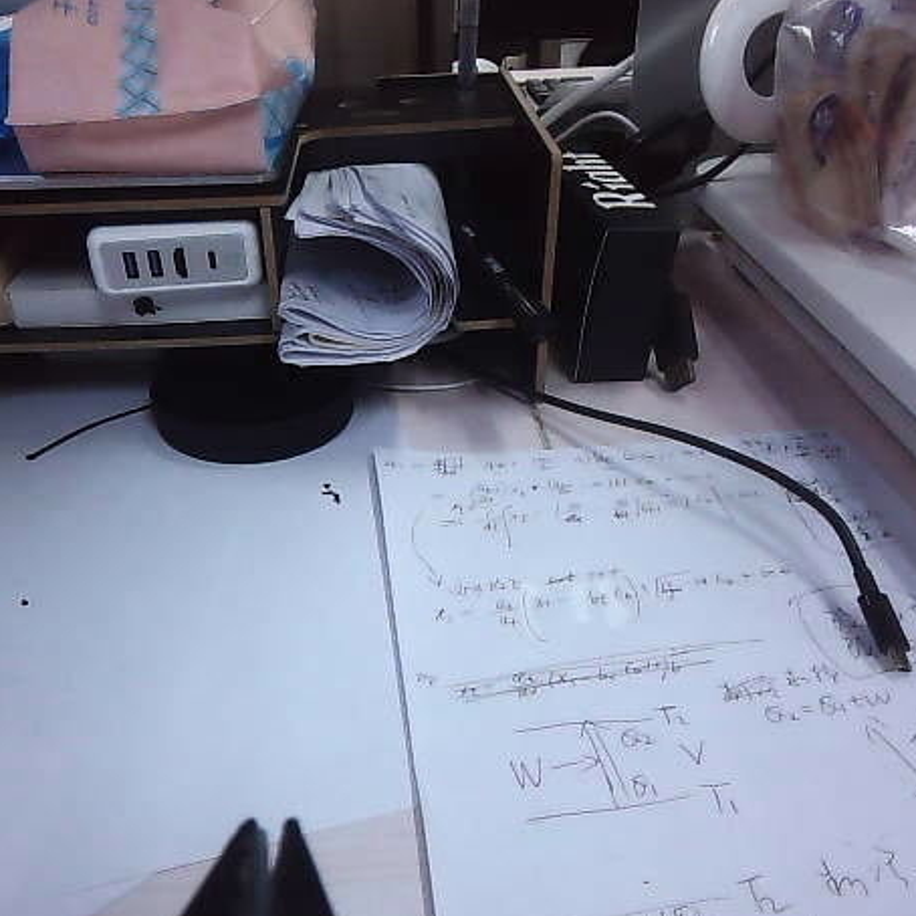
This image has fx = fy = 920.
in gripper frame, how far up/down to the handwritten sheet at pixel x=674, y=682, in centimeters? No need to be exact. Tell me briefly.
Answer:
It's 13 cm down.
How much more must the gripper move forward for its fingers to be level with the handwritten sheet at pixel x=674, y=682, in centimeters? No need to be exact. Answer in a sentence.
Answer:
Projected onto the approach axis, the distance from the fingertips to the handwritten sheet at pixel x=674, y=682 comes to 16 cm.
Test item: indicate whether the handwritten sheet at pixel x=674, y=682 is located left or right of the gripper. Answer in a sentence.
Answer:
To reach the handwritten sheet at pixel x=674, y=682, the hand has to go right.
